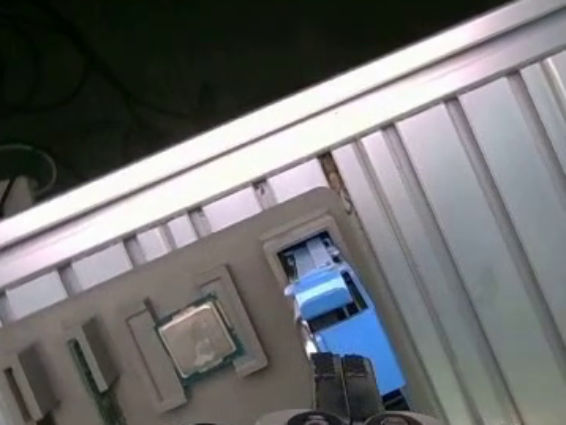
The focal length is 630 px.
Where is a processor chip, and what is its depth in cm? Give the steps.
Pixel: (199, 343)
Endpoints: (169, 355), (226, 325)
Size in the image = sqrt((226 - 169)^2 + (355 - 325)^2) = 64 px
Actual size ≈ 3.4 cm
Distance = focal length * actual size / size in the image = 630 * 3.4 / 64 = 33.5 cm
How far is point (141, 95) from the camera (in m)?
1.171
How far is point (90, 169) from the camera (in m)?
1.164
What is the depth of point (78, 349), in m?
0.315
